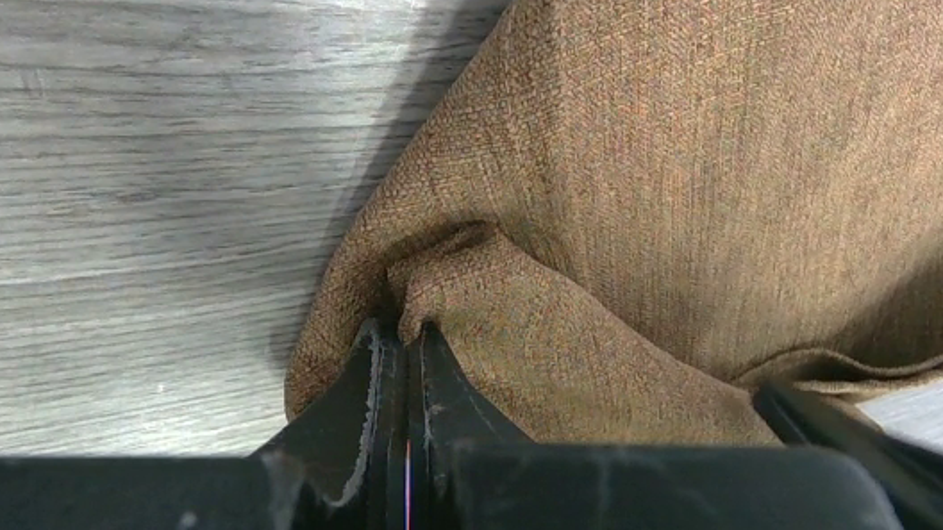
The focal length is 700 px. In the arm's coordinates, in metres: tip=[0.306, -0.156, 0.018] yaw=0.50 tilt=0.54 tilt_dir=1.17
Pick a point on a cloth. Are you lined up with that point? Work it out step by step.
Cloth: at (697, 181)
Where the gripper would land: (392, 322)
Gap right in the picture ≈ 0.082 m
Gap up in the picture ≈ 0.019 m
Picture right, in the arm's axes = (cos(yaw), sin(yaw)) = (cos(0.50), sin(0.50)) = (0.878, 0.479)
Picture up, in the arm's axes = (-sin(yaw), cos(yaw)) = (-0.479, 0.878)
Move = gap right × picture right + gap up × picture up = 0.082 × (0.878, 0.479) + 0.019 × (-0.479, 0.878) = (0.063, 0.056) m
Target = tip + move = (0.306, -0.156) + (0.063, 0.056) = (0.369, -0.100) m
Length of the move = √(0.063² + 0.056²) = 0.084 m
Lined up (within 0.02 m)? 0.084 ≥ 0.02, so no
